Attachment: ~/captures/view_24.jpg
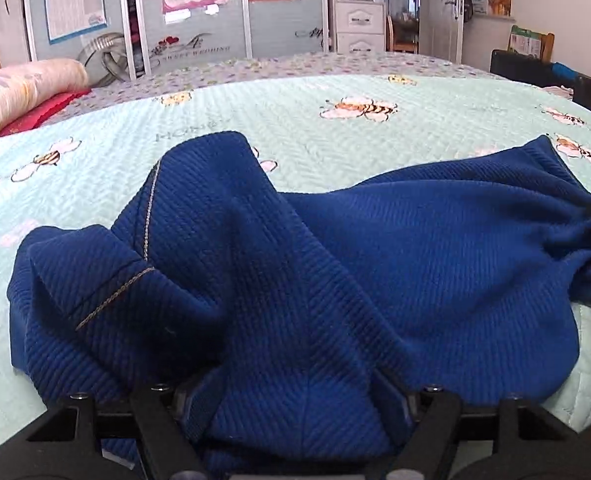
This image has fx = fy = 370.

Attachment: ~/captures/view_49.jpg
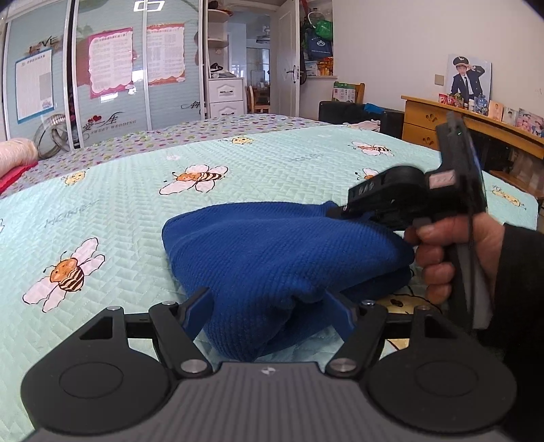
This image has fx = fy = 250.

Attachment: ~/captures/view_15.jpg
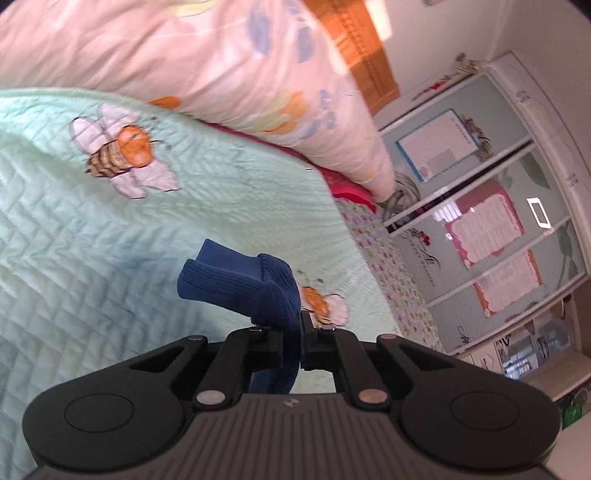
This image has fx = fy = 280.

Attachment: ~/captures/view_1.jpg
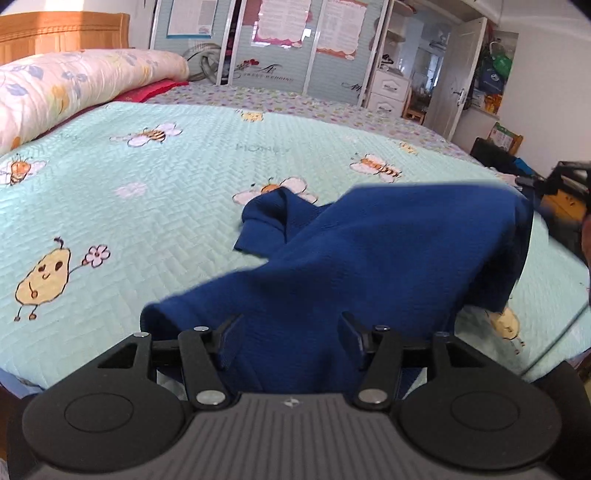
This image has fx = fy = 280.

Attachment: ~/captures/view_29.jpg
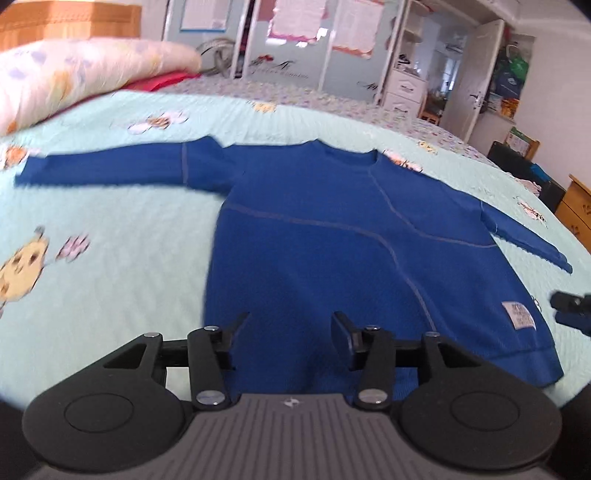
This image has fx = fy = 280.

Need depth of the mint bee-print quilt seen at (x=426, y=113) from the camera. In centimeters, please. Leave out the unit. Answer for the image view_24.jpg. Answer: 58.5
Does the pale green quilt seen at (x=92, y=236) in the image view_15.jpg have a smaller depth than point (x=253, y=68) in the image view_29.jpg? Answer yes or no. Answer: Yes.
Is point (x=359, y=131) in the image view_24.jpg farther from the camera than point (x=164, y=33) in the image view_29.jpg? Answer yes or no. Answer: No.
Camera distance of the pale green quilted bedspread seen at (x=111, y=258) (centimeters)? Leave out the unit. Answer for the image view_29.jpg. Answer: 19.1
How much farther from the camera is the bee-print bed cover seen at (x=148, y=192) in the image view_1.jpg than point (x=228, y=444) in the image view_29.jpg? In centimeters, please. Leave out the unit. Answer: 32.2
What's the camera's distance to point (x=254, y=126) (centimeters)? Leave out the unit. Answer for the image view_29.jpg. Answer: 51.3
